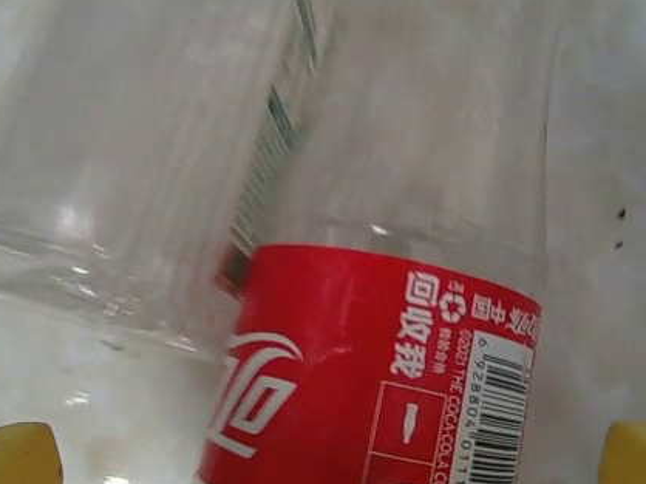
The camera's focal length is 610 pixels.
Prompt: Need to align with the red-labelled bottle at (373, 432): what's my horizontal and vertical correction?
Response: Right: 0.3 inches / up: 0.1 inches.

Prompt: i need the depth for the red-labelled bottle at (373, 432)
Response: About 3.7 inches.

